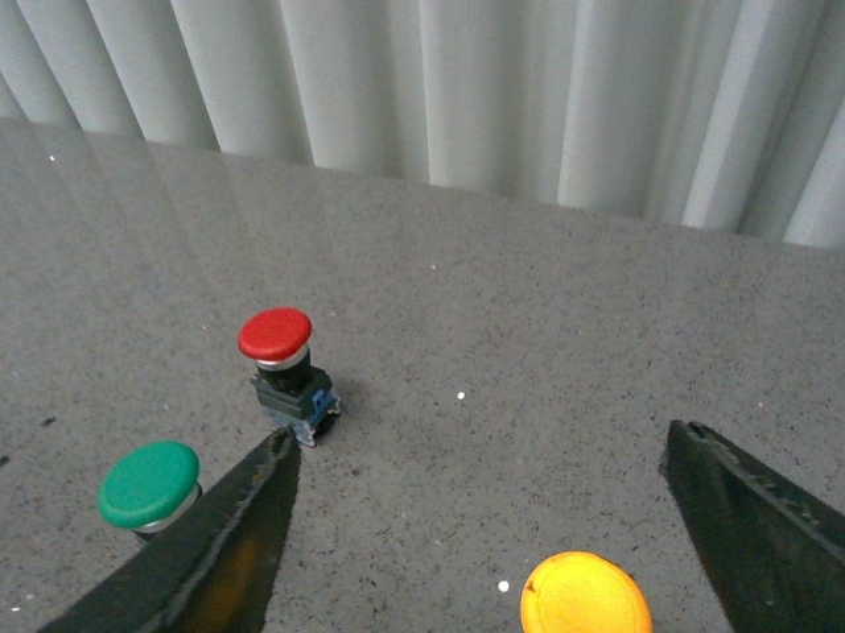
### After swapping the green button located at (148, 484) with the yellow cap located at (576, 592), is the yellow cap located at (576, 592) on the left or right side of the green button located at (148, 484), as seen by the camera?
left

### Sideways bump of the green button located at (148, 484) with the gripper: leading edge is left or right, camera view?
left

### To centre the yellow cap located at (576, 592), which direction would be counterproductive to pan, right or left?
left

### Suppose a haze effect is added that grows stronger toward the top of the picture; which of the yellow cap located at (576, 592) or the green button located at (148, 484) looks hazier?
the green button

